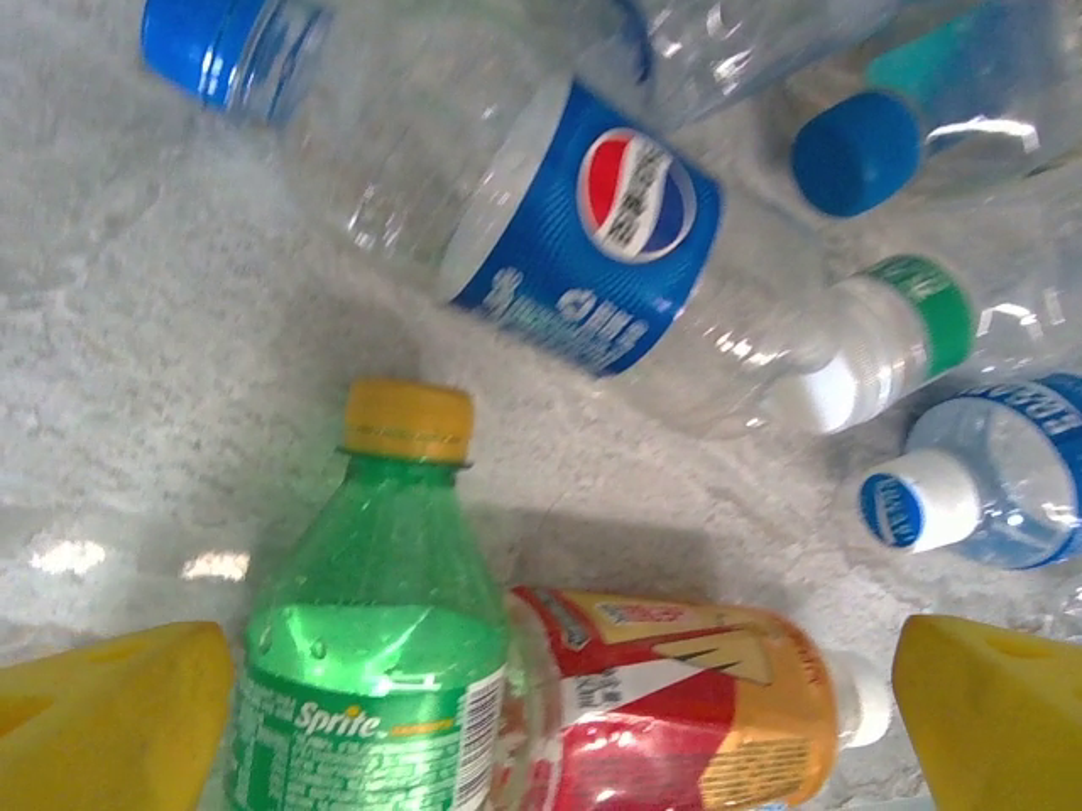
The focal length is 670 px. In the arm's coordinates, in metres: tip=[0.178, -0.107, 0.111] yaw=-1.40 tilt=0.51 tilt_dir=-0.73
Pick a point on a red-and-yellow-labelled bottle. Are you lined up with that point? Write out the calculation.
Red-and-yellow-labelled bottle: pixel (677, 712)
Where the gripper would land: (447, 526)
Offset right in the picture: about 0.050 m
Offset up in the picture: about -0.047 m
Picture right, in the arm's axes = (cos(yaw), sin(yaw)) = (cos(-1.40), sin(-1.40)) = (0.170, -0.985)
Picture up, in the arm's axes = (-sin(yaw), cos(yaw)) = (0.985, 0.170)
Move = offset right * picture right + offset up * picture up = 0.050 * (0.170, -0.985) + (-0.047) * (0.985, 0.170) = (-0.038, -0.057) m
Target = tip + move = (0.178, -0.107) + (-0.038, -0.057) = (0.140, -0.164) m
Distance to move = sqrt((-0.038)^2 + (-0.057)^2) = 0.069 m
Lined up (within 0.02 m)? 0.069 >= 0.02, so no
